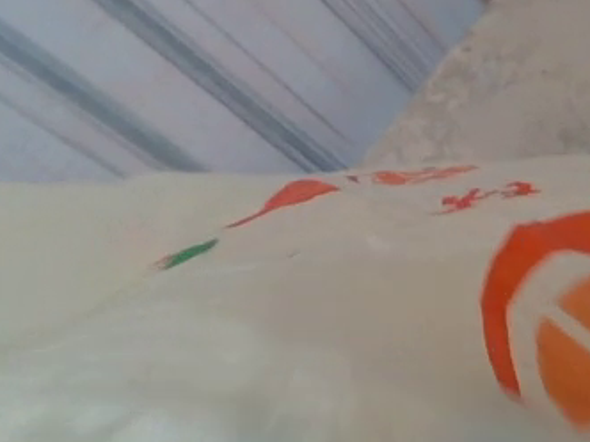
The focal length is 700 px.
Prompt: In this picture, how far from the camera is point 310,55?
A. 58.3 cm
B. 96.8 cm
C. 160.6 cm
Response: A.

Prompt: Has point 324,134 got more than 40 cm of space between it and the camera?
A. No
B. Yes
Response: B.

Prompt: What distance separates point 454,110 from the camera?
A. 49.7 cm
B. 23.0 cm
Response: A.

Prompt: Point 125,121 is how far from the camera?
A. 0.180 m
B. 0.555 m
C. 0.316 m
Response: B.

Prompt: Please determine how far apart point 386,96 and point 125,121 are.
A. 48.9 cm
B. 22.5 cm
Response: B.

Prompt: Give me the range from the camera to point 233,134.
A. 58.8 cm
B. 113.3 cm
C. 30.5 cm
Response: A.

